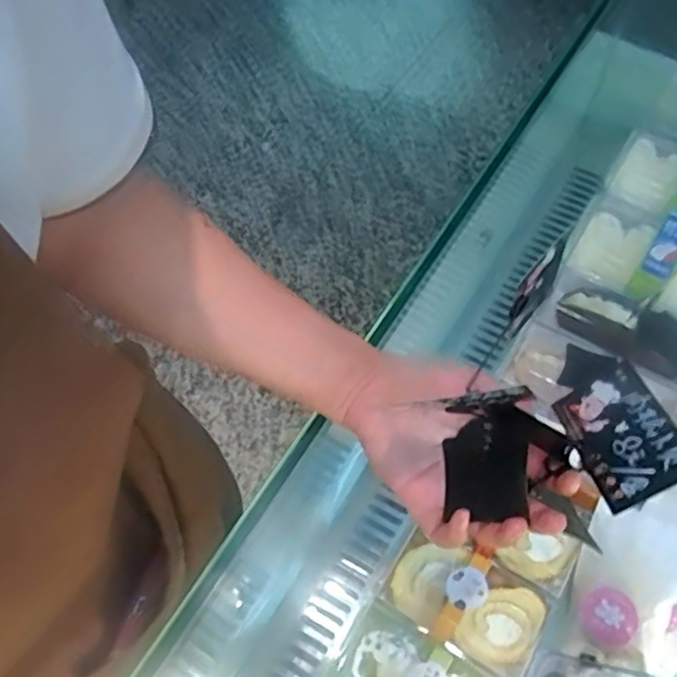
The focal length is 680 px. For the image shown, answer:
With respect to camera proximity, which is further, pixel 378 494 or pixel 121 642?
pixel 378 494

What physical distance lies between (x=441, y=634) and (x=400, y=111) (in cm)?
167.0

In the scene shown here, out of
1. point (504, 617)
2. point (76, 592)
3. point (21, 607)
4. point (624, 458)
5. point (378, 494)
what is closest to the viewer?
point (21, 607)

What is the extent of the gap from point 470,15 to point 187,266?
2103mm

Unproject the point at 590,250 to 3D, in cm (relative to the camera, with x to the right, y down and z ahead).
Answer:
(31.0, -10.8, 83.5)

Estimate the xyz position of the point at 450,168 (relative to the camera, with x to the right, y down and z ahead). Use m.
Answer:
(0.303, -0.456, 1.849)

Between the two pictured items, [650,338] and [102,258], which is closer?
[102,258]

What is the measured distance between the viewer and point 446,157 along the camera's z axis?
1.860 meters

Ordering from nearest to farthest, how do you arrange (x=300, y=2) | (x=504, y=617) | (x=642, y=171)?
(x=504, y=617) → (x=642, y=171) → (x=300, y=2)

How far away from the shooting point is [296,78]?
2.078m

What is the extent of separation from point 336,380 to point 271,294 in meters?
0.069

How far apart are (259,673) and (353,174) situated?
1447 mm

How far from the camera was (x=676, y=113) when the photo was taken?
0.886 metres

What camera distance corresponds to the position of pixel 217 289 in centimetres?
41.3

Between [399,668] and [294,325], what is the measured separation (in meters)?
0.352

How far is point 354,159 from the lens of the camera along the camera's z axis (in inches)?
73.79

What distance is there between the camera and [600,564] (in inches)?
23.74

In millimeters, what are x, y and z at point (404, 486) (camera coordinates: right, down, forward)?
(41, 93, 418)

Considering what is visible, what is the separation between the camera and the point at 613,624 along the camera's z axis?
586mm

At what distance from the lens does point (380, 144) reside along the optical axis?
1.905m

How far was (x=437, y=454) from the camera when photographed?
423 mm

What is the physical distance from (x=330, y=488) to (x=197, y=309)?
35.5 centimetres
